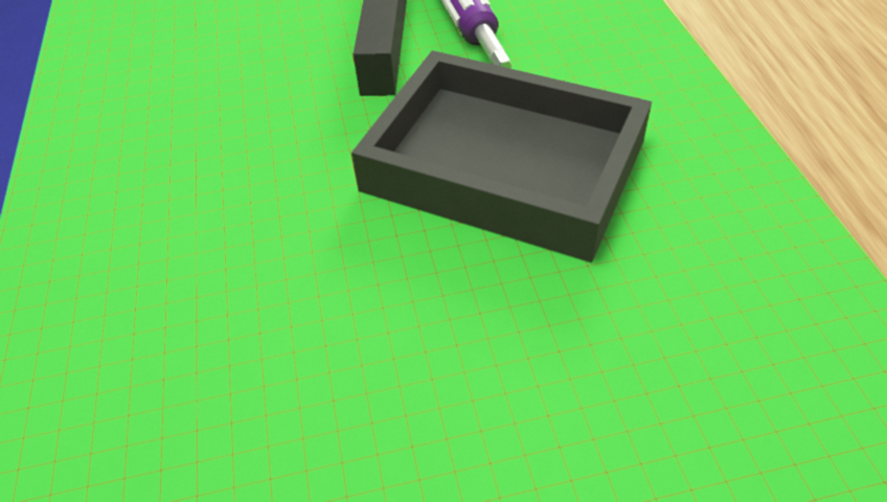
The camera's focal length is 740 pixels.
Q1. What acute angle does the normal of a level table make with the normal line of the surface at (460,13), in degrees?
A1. 51

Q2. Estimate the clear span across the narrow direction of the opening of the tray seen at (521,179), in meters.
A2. 0.062

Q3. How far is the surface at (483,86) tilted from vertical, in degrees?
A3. 0

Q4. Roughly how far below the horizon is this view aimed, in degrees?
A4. 49

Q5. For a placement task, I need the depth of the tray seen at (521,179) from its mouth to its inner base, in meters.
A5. 0.015

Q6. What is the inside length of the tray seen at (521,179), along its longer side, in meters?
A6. 0.089

